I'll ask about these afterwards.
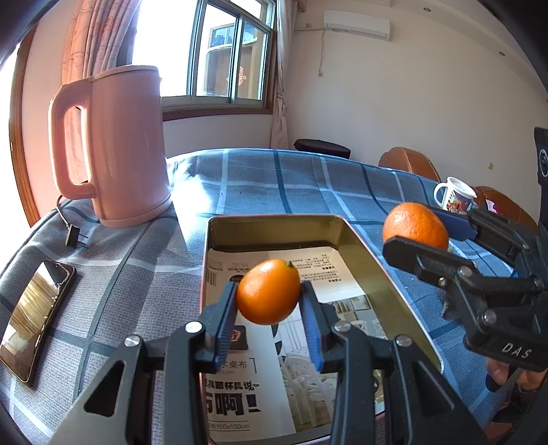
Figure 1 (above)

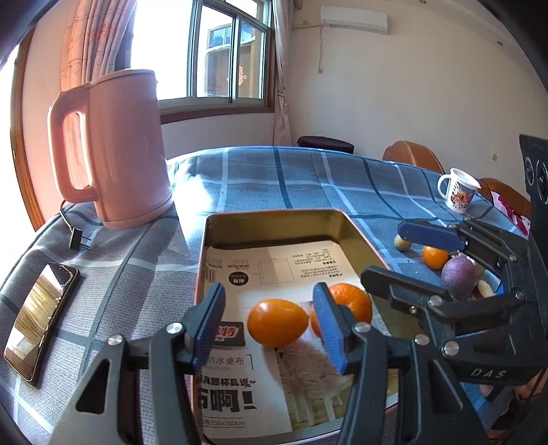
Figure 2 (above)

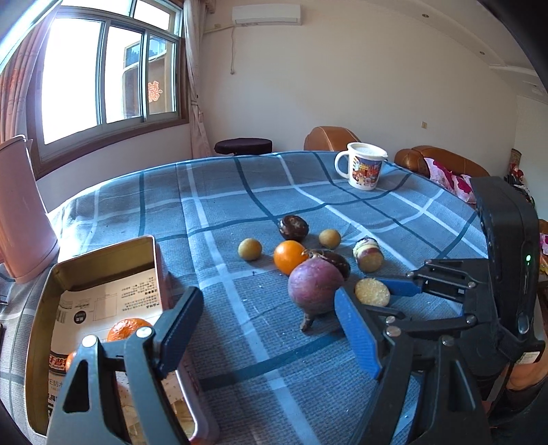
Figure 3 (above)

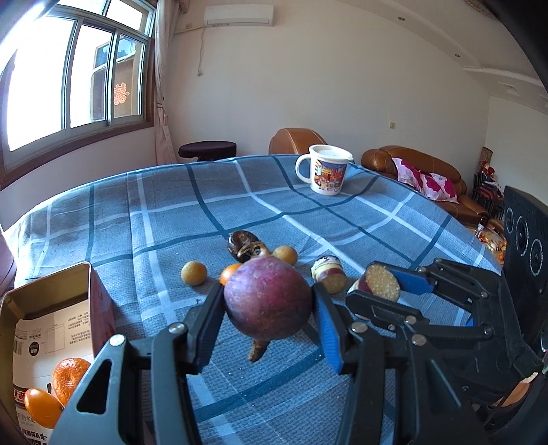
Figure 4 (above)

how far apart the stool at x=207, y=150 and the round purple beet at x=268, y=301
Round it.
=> 202 cm
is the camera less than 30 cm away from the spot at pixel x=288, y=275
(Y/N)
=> Y
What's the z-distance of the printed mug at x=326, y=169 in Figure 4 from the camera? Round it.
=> 42 cm
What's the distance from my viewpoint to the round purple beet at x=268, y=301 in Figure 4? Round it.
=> 9 cm
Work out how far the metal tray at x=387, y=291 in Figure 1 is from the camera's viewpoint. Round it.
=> 15 cm
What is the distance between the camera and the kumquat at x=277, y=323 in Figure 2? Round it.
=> 12 cm
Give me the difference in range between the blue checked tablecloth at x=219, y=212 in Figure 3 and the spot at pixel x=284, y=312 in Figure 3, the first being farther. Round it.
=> 15 cm
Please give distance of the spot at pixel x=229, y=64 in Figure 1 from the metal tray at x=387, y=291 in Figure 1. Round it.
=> 199 cm
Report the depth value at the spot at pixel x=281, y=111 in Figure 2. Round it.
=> 211 cm
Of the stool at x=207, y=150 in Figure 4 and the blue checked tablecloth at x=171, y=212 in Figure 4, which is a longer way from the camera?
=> the stool
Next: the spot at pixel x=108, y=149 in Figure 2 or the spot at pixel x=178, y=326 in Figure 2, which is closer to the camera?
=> the spot at pixel x=178, y=326 in Figure 2
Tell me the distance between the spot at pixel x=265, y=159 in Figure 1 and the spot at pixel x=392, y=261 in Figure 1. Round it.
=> 36 cm
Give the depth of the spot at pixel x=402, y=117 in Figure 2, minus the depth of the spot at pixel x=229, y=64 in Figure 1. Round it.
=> 42 cm
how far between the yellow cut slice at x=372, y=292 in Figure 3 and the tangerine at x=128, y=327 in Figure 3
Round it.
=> 20 cm
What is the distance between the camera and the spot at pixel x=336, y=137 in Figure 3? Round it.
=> 131 cm
